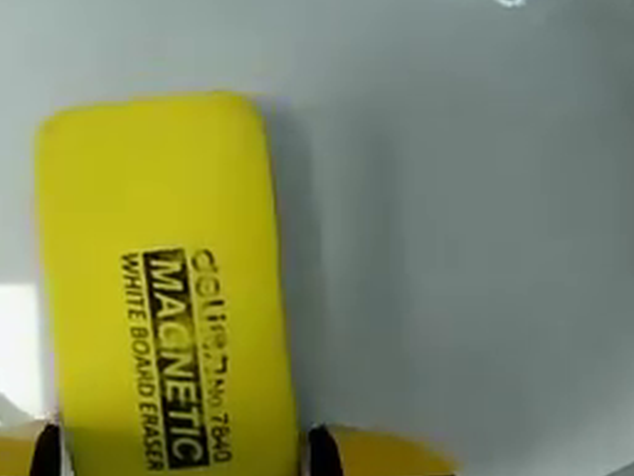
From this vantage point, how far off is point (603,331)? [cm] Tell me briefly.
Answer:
Looks like 15.6 cm.
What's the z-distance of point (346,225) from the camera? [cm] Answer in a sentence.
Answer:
The depth is 13.7 cm.
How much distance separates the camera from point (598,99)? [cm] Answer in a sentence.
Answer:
It's about 16.2 cm away.
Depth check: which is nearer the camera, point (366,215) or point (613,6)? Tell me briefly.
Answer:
Should be point (366,215).
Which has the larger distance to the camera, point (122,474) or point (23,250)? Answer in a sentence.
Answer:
It would be point (23,250).
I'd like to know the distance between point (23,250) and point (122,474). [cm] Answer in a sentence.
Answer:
My estimate is 6.5 cm.
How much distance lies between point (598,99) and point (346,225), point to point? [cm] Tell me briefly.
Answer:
About 10.8 cm apart.
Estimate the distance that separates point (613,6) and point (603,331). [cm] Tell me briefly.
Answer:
About 12.2 cm.
